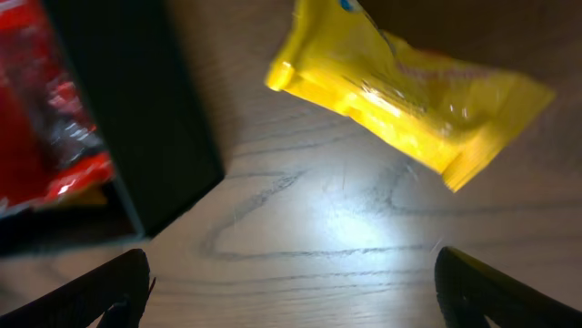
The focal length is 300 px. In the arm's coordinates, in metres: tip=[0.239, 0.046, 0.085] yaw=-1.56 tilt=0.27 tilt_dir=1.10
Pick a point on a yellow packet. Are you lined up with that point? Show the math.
Yellow packet: at (447, 107)
Going straight down, the gripper lands at: (327, 172)
Error right in the image ≈ 0.055 m
Error up in the image ≈ 0.046 m
Image right, in the arm's axes = (cos(yaw), sin(yaw)) = (cos(-1.56), sin(-1.56)) = (0.011, -1.000)
Image up, in the arm's axes = (-sin(yaw), cos(yaw)) = (1.000, 0.011)
Move = error right * image right + error up * image up = 0.055 * (0.011, -1.000) + 0.046 * (1.000, 0.011) = (0.047, -0.054) m
Goal = tip + move = (0.239, 0.046) + (0.047, -0.054) = (0.286, -0.008) m
Length of the move = sqrt(0.047^2 + (-0.054)^2) = 0.072 m
Lined up (within 0.02 m)? 0.072 >= 0.02, so no
